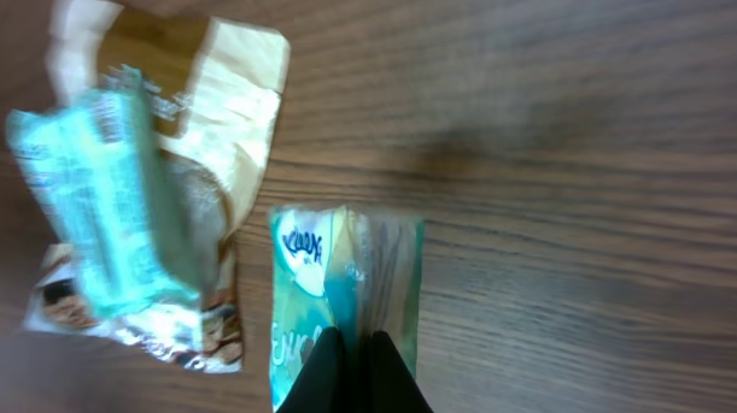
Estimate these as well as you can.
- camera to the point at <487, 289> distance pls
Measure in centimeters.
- ~18.9 cm
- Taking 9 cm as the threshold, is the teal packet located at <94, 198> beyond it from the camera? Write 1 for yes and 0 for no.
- 1
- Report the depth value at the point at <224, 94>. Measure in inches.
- ~7.8 in
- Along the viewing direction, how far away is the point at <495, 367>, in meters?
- ~0.199 m
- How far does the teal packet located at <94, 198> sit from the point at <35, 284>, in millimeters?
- ~253 mm
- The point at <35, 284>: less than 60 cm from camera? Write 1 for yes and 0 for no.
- 1
